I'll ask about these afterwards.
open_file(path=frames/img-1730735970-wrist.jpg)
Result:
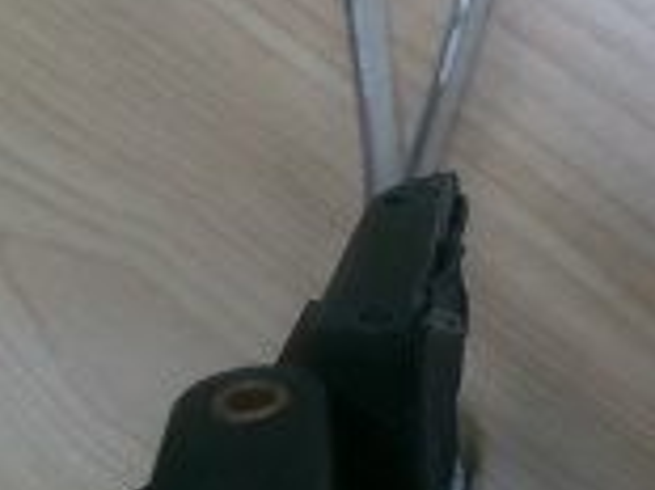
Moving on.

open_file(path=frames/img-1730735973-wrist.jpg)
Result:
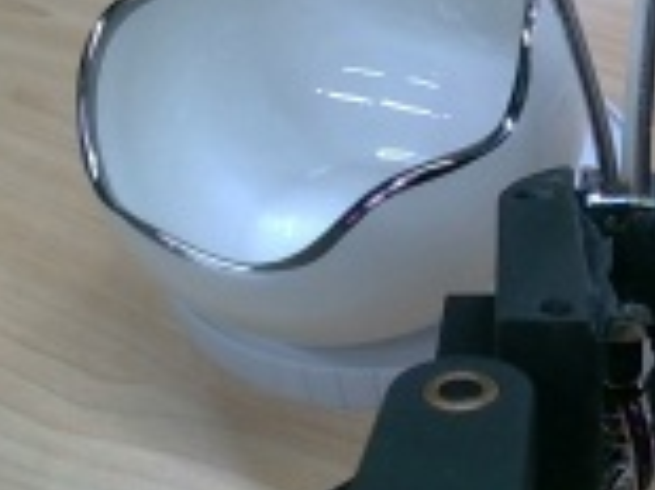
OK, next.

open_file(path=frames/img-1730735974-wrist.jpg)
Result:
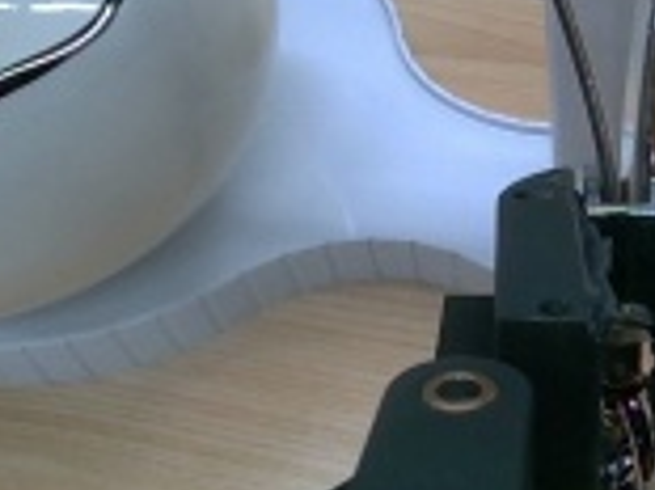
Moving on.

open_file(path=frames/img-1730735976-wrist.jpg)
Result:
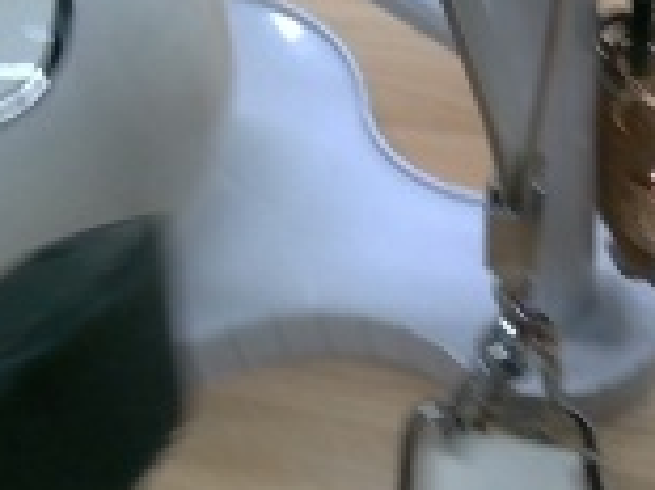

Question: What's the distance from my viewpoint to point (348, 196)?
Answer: Its depth is about 244 mm.

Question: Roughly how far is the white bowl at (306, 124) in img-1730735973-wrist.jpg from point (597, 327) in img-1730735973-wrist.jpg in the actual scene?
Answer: About 230 mm apart.

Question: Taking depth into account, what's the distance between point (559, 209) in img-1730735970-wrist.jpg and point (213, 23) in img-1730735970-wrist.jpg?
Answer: Straight line: 62 mm.

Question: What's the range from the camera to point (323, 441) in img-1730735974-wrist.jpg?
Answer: Looks like 208 mm.

